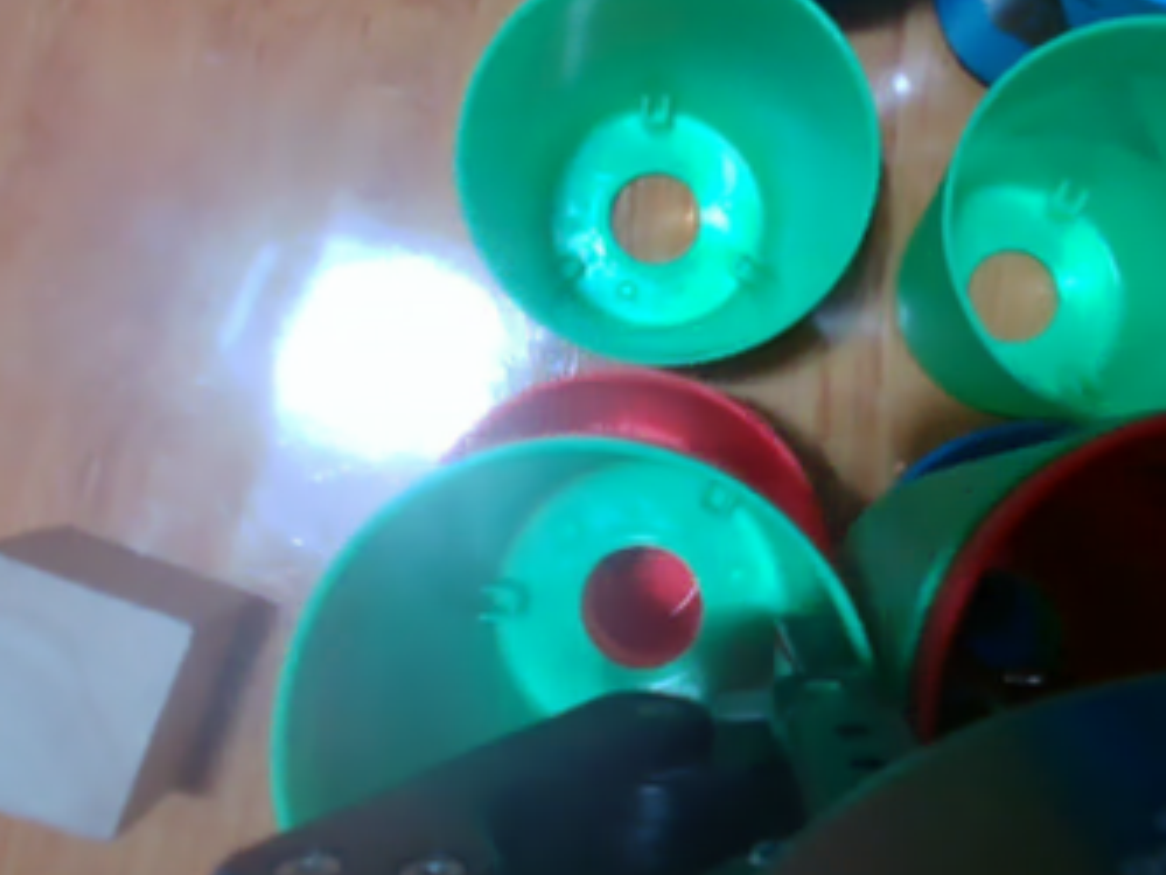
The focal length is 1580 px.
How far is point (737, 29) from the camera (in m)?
0.316
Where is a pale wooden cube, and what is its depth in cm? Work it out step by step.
Pixel: (54, 726)
Opposite edges: (19, 816), (121, 548)
Apparent span = sqrt((121 - 19)^2 + (816 - 548)^2) = 287 px
Actual span ≈ 6.0 cm
Distance from the camera = focal length * actual span / apparent span = 1580 * 6.0 / 287 = 33.0 cm
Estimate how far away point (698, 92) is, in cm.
36.2
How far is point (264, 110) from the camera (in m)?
0.379
